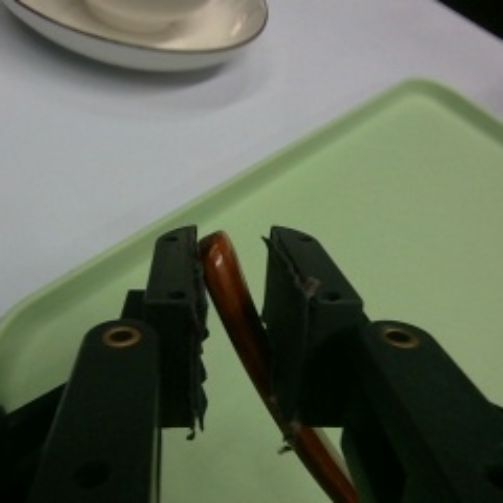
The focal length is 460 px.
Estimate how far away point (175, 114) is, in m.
0.26
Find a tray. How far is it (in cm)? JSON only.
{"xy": [478, 242], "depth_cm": 26.2}
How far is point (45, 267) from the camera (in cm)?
18.2
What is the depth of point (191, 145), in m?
0.25
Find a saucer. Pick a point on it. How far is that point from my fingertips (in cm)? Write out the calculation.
Where the fingertips would meet: pixel (229, 282), depth: about 11.4 cm
Saucer: pixel (170, 51), depth: about 24.2 cm
Ahead = object depth - fingertip depth = 24.2 - 11.4 = 12.8 cm
Right of the fingertips: about -2.0 cm
Down from the fingertips: about -11.4 cm
Total distance = sqrt(ahead^2 + right^2 + down^2) = sqrt(12.8^2 + (-2.0)^2 + (-11.4)^2) = 17.3 cm
